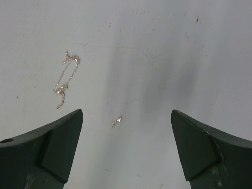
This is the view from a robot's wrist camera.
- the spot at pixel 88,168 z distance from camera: 30.7 centimetres
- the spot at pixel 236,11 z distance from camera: 23.8 centimetres
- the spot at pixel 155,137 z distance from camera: 27.1 centimetres
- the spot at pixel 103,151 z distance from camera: 29.7 centimetres
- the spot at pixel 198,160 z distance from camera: 9.2 centimetres
